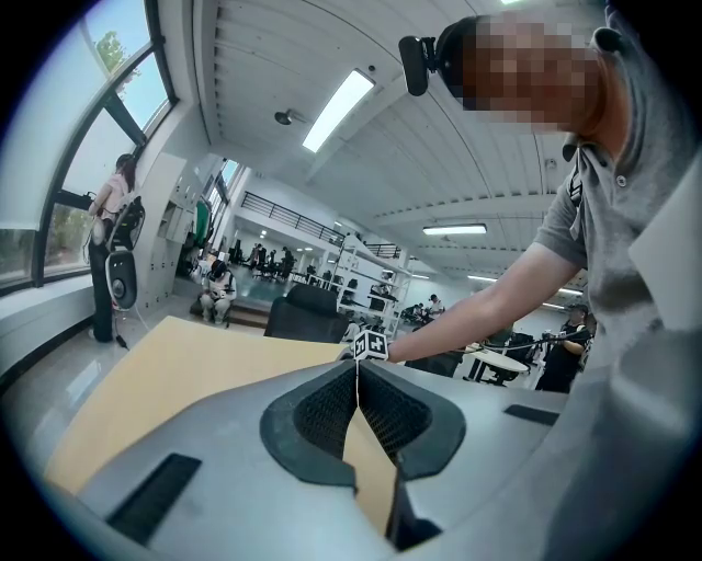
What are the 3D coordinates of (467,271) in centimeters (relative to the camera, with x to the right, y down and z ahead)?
(341.1, -25.0, 453.2)

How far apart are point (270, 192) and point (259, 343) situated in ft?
20.286

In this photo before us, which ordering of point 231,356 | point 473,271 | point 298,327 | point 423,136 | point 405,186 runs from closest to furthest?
point 231,356 < point 298,327 < point 423,136 < point 405,186 < point 473,271

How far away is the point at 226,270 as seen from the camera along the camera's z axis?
194.4cm

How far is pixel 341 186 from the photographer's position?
118.36 inches

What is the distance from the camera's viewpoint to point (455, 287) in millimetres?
4572

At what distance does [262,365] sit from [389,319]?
409.8 cm

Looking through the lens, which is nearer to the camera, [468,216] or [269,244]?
[468,216]

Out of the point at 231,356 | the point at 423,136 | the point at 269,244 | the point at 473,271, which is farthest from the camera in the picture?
the point at 269,244

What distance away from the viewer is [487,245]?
321.0 cm

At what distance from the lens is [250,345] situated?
1.892 feet

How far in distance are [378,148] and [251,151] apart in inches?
89.79

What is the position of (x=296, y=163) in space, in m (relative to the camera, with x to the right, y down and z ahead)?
(-1.067, -2.066, 2.508)

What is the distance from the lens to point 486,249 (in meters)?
3.308

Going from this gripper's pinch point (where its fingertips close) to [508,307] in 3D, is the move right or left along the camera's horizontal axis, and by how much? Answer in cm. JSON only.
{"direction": "right", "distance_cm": 33.4}

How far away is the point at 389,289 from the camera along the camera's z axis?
4411mm

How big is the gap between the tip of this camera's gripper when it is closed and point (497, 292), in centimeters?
39.1

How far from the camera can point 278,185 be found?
16.866 feet

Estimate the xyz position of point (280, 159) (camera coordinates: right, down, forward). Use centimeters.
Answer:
(-137.7, -217.0, 244.9)

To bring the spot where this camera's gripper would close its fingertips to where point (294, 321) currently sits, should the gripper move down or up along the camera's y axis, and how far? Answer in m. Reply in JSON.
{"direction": "down", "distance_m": 0.224}

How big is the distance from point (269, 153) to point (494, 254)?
5.278 metres

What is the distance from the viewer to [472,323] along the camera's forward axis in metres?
0.343

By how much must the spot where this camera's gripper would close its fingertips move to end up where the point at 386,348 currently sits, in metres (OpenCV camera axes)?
(0.069, 0.127, 0.295)

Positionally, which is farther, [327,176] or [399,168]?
[327,176]

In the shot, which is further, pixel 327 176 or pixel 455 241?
pixel 455 241

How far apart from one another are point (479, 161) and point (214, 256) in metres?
7.519

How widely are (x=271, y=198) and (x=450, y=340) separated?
6505 millimetres
